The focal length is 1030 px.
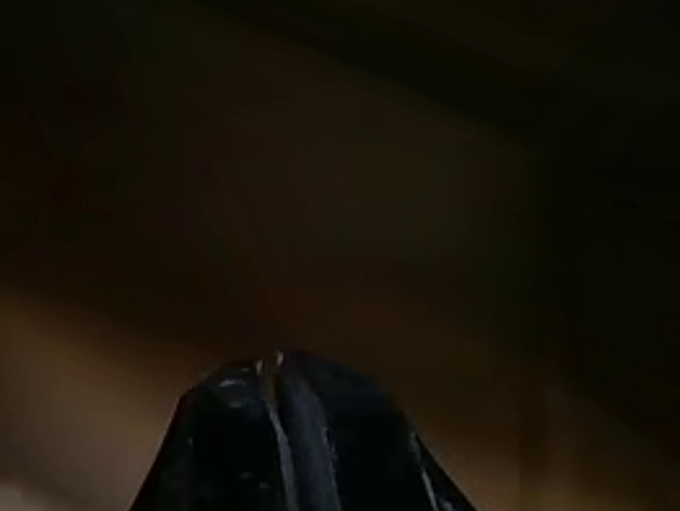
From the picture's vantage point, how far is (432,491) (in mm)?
74

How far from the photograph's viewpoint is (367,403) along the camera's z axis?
3.24 inches

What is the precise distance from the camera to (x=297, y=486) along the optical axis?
0.068m

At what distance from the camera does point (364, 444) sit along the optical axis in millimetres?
74
